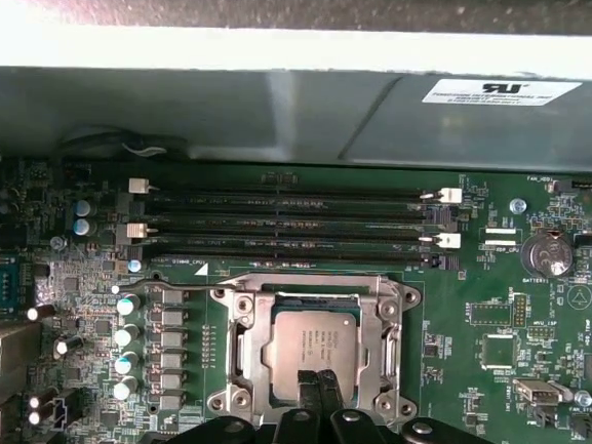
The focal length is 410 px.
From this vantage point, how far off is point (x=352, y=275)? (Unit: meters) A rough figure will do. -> Approx. 0.20 m.
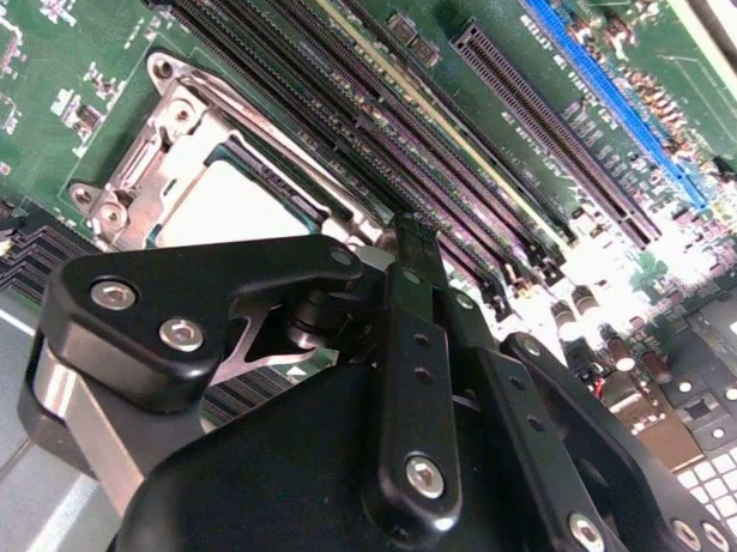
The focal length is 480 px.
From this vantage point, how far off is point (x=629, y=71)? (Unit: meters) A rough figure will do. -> Approx. 0.10 m.
